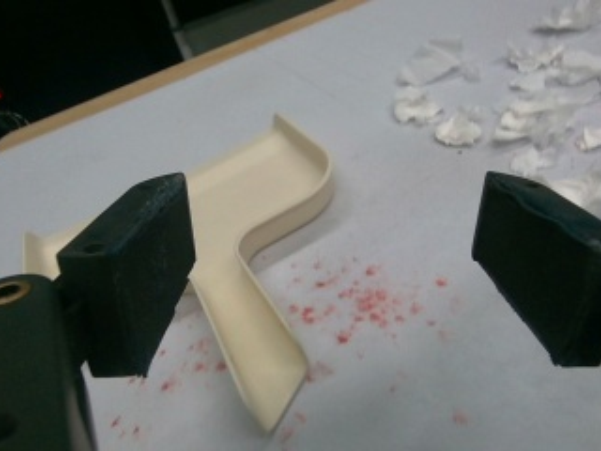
**Which object, point [30, 342] or point [62, 31], has more distance to the camera?**
point [62, 31]

**If you measured from the camera, would point [570, 314] or point [372, 269] be closer?**
point [570, 314]

**Range to point [453, 260]? No need to be exact.**
19 cm

